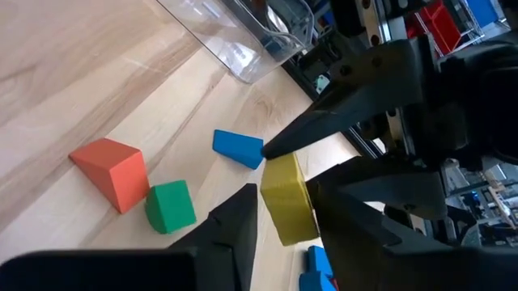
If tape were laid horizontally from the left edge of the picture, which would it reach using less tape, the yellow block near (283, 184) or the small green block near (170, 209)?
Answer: the small green block
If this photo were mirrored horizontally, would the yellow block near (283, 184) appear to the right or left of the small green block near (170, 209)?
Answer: left
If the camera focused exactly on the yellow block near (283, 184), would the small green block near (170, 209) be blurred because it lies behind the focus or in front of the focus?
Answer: behind the focus
